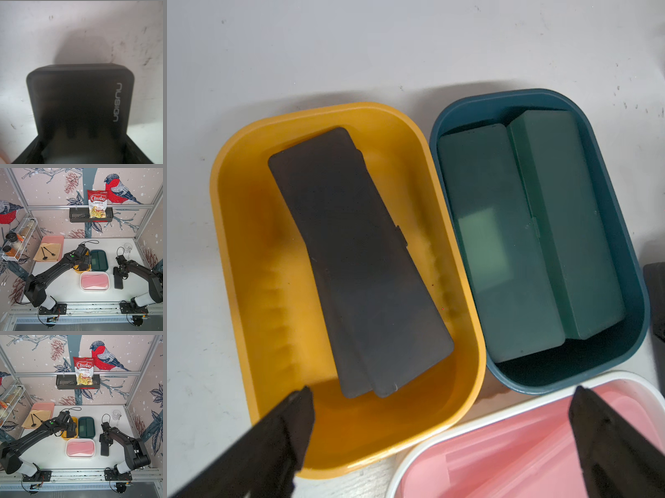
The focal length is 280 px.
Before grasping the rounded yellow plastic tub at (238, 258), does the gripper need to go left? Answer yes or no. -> yes
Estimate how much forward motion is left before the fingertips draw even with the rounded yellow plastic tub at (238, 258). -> 11.3 cm
